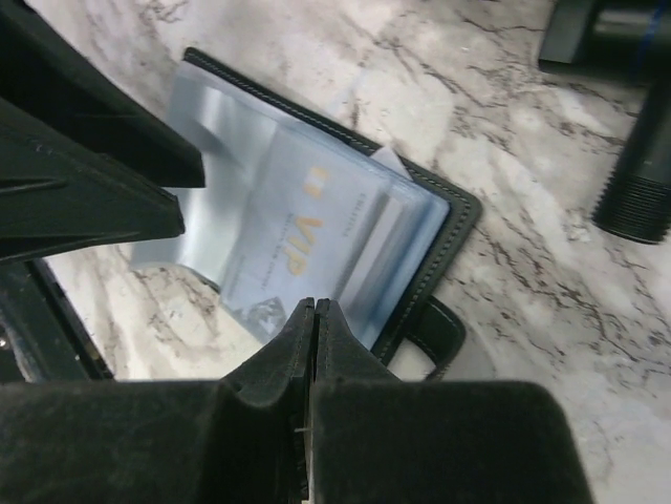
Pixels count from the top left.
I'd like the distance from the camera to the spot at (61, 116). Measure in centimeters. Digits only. 14.8
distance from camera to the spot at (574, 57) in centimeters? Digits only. 11.1
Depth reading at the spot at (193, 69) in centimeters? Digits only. 18.4
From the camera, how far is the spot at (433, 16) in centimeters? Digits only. 14.5
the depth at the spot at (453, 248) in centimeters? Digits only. 15.0
